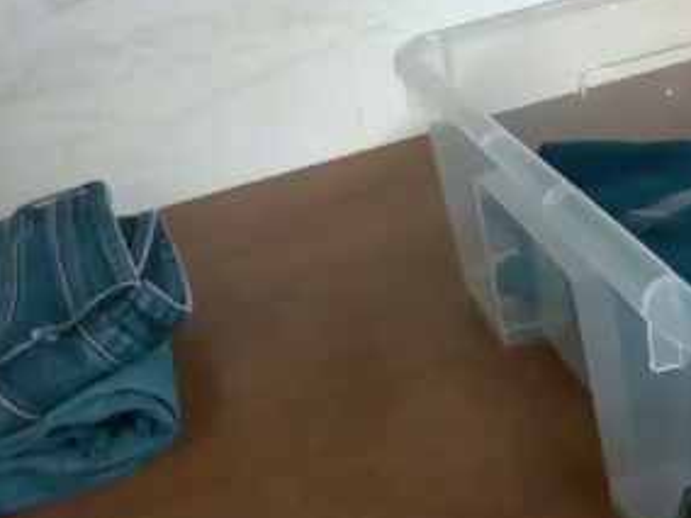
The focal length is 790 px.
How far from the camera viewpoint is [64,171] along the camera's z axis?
592 mm

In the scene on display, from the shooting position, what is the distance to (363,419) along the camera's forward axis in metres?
0.367

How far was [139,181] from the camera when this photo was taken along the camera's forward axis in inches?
23.95

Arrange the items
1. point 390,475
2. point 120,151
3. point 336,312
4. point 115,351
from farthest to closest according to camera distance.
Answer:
point 120,151
point 336,312
point 115,351
point 390,475

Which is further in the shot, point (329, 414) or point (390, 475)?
point (329, 414)

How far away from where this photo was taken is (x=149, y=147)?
1.963 feet

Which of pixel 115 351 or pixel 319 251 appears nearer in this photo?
pixel 115 351

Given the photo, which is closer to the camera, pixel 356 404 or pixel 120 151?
pixel 356 404

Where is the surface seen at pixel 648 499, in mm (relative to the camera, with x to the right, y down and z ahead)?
(98, 79, 264)

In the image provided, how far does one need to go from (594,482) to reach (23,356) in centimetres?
25.3

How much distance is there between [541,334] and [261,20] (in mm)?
322

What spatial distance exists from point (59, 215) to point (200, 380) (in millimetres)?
167

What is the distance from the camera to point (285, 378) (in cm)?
40.6

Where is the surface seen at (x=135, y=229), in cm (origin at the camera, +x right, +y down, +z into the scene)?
(-12.9, -1.8, 47.5)

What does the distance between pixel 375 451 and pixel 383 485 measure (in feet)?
0.067

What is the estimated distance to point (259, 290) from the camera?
48.5 centimetres

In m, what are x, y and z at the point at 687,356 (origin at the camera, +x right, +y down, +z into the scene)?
(0.081, 0.023, 0.194)

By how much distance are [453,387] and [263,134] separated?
12.19 inches

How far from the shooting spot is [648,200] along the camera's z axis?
1.157 feet

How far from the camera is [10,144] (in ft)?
1.878

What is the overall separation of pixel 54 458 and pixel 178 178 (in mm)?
306

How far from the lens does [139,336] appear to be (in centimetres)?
37.2

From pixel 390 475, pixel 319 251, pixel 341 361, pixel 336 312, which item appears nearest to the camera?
pixel 390 475
